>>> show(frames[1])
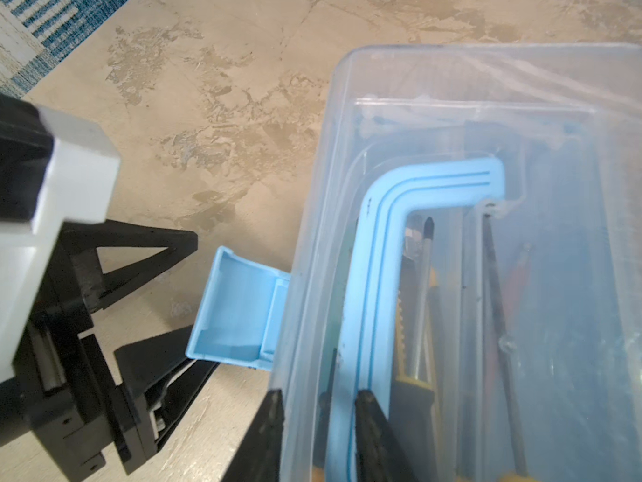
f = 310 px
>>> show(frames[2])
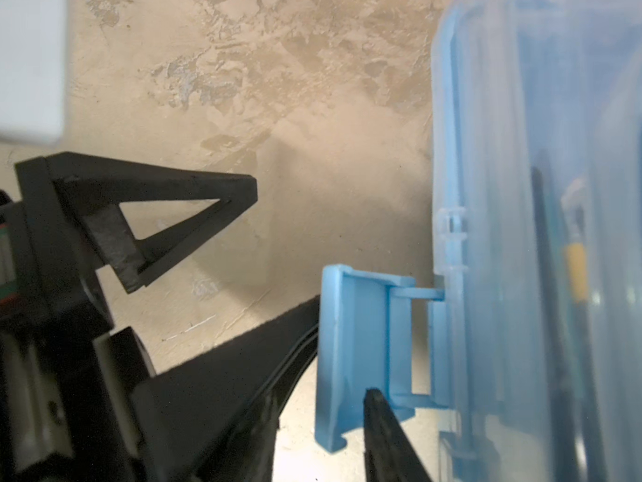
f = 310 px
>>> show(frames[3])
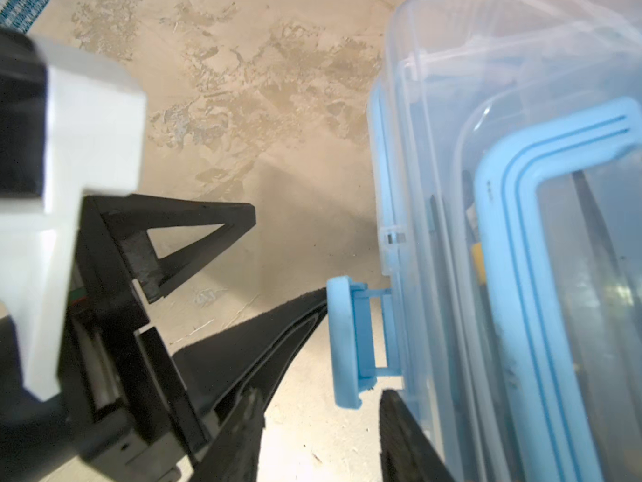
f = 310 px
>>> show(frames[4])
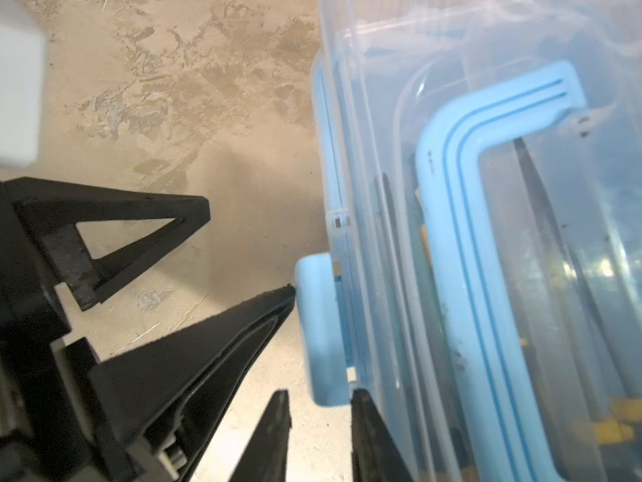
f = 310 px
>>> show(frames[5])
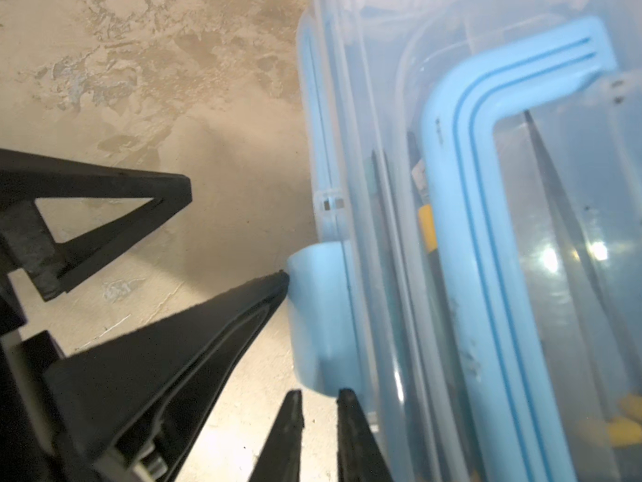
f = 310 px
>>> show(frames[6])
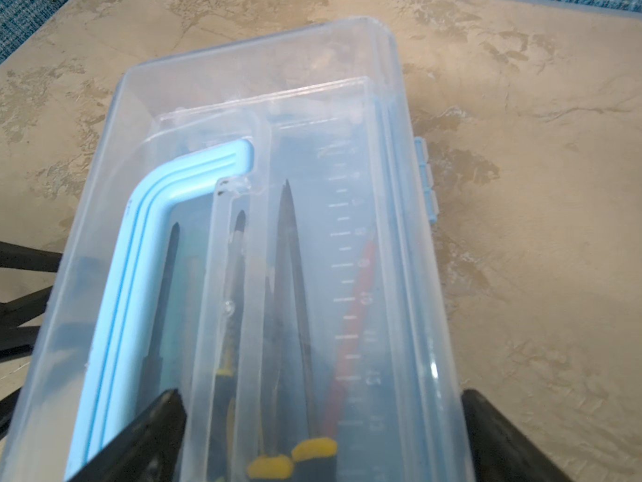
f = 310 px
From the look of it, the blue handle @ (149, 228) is 0.128 m from the camera.
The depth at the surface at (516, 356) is 0.191 m.
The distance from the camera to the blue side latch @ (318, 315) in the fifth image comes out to 0.110 m.
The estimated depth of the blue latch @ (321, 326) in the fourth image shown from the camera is 0.126 m.
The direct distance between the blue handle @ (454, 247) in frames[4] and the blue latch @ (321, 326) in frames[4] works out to 0.059 m.
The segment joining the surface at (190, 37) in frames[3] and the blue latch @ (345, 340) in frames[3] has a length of 0.319 m.
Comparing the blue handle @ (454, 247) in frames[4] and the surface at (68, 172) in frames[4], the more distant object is the surface at (68, 172) in frames[4].
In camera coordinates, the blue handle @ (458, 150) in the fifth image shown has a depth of 0.085 m.
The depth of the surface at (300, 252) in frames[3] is 0.242 m.
